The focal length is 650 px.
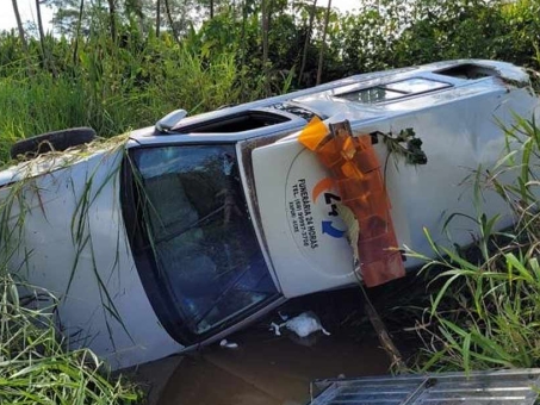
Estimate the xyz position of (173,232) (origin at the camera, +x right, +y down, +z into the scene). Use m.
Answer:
(-0.47, 0.15, 3.15)

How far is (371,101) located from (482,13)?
4.06 meters

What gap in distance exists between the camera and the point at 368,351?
11.3 feet

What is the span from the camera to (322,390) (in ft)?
9.21

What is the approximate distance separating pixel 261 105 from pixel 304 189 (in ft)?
2.74

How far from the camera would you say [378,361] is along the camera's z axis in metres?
3.33

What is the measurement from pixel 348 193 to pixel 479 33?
14.7ft

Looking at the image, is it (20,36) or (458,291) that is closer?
(458,291)

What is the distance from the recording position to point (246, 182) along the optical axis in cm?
311

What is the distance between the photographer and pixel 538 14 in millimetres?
6412

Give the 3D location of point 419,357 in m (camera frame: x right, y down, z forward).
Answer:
(0.69, 0.72, 3.05)

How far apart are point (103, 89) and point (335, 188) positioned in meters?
3.40

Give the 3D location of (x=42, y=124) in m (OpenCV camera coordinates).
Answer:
(-1.89, -0.65, 5.35)

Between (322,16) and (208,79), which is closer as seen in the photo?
(208,79)

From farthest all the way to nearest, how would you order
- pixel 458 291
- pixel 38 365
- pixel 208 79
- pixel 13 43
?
pixel 13 43
pixel 208 79
pixel 458 291
pixel 38 365

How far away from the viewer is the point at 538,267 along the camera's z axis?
2507 mm

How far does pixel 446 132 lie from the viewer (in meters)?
3.31

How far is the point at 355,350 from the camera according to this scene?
3.46 metres

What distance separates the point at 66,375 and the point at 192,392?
886 mm

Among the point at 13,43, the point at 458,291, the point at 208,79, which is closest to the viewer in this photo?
the point at 458,291

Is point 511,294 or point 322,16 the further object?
point 322,16

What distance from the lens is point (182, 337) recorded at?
320 centimetres

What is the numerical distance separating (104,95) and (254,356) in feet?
10.8
